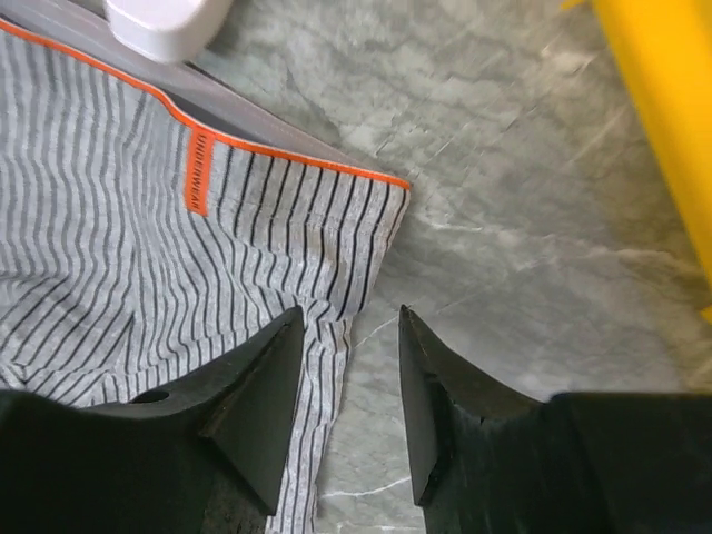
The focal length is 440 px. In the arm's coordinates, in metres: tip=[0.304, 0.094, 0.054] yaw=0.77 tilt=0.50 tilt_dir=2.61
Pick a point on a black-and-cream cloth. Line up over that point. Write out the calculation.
Black-and-cream cloth: pixel (159, 234)
Spot straight below the gripper: (365, 274)
Gap right in the picture ~ -0.091 m
Gap up in the picture ~ 0.013 m
Picture right, in the arm's axes = (cos(yaw), sin(yaw)) = (cos(0.77), sin(0.77)) = (0.718, 0.696)
Picture up, in the arm's axes = (-sin(yaw), cos(yaw)) = (-0.696, 0.718)
Move = gap right * picture right + gap up * picture up = -0.091 * (0.718, 0.696) + 0.013 * (-0.696, 0.718) = (-0.074, -0.054) m
New position = tip + move = (0.304, 0.094) + (-0.074, -0.054) = (0.230, 0.040) m
Distance to move = sqrt((-0.074)**2 + (-0.054)**2) = 0.092 m
Lined up before the move (within 0.02 m)? 0.092 >= 0.02, so no
